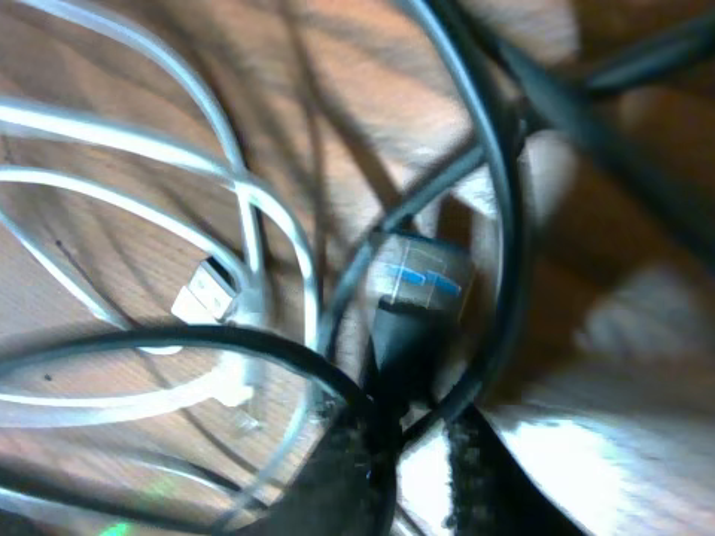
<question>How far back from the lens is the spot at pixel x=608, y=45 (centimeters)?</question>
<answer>roughly 5.9 cm</answer>
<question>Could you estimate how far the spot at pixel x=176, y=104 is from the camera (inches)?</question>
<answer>roughly 4.2 in</answer>
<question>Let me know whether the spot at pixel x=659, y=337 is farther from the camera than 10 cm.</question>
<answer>no</answer>
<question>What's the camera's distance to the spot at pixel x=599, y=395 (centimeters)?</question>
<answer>roughly 8.0 cm</answer>
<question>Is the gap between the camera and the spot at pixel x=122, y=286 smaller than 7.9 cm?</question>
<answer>no</answer>
